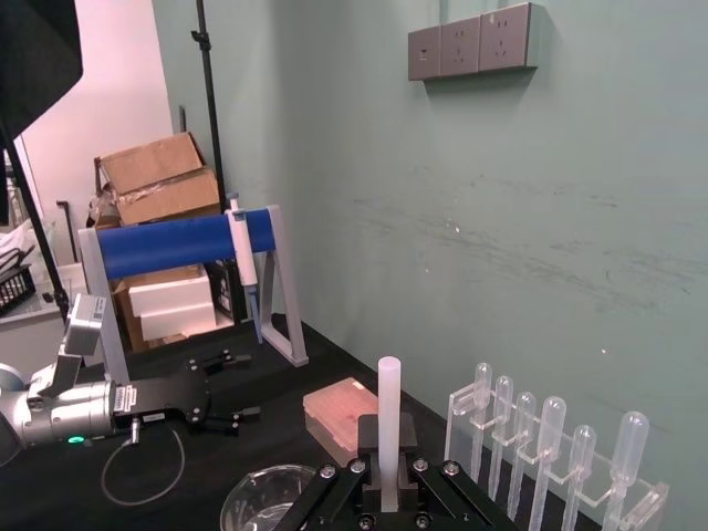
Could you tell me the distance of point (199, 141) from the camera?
2.132m

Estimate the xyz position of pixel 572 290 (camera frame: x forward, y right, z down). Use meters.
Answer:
(0.719, 0.355, 0.030)

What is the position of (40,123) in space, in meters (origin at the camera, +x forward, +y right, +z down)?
(2.148, -1.582, -0.744)

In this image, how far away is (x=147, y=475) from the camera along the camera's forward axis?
1.779ft

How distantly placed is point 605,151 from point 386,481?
0.650 metres

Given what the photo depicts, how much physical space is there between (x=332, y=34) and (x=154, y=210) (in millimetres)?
1049

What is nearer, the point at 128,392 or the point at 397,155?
the point at 128,392

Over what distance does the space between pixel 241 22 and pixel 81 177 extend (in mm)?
1380

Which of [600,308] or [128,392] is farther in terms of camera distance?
[600,308]

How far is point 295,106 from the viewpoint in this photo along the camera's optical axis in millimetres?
1326

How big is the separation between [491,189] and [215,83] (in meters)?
1.473

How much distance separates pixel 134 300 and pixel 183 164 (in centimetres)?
58.4

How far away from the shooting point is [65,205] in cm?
228.7

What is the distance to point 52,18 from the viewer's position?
1.066 meters

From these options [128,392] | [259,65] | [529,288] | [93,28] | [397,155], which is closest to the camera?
[128,392]

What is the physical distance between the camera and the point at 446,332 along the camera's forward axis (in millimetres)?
988

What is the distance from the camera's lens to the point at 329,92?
1.168 m

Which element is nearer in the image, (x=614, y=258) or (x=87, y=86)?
(x=614, y=258)

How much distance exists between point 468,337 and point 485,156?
1.242 feet

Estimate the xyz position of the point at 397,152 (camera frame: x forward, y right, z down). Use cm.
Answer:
(99.8, 9.0, -27.6)

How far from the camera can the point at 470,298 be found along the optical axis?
905 millimetres

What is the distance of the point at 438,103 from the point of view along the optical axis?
87.1 centimetres

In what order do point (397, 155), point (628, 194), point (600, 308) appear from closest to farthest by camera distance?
point (628, 194) < point (600, 308) < point (397, 155)
